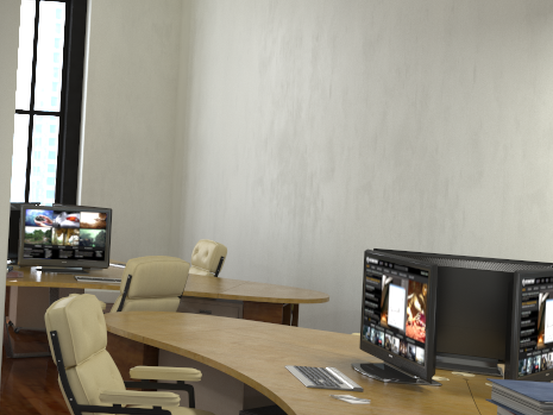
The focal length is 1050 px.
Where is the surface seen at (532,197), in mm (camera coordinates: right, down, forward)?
(1555, -77, 7636)

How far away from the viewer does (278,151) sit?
427 inches

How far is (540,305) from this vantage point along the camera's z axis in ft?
17.0

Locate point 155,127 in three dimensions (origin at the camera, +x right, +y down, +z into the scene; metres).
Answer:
(-1.44, -0.97, 13.29)

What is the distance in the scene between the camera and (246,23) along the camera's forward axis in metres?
11.6

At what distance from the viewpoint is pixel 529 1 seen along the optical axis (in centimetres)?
770

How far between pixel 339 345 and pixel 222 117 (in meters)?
6.24

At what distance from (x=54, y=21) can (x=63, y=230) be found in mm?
13054

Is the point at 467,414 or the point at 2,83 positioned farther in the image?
the point at 2,83

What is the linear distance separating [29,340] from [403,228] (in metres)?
3.41

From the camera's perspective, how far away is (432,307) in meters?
4.97

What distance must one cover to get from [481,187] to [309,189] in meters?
2.42

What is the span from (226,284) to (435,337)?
411cm

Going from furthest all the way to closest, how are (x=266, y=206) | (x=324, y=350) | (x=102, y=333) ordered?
(x=266, y=206)
(x=324, y=350)
(x=102, y=333)

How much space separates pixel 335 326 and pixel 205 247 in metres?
1.37

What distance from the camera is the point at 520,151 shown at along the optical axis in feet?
25.4

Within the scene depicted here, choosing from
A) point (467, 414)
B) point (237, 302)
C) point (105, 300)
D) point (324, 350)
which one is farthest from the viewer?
point (105, 300)

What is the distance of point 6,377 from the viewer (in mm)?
7902

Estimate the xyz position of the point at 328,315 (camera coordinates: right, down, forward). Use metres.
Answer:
(0.42, 0.94, 9.88)

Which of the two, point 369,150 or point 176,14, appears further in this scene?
point 176,14

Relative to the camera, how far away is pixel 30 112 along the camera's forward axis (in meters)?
12.9

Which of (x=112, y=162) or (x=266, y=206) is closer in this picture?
(x=266, y=206)

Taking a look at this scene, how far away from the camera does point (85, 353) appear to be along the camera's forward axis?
470cm
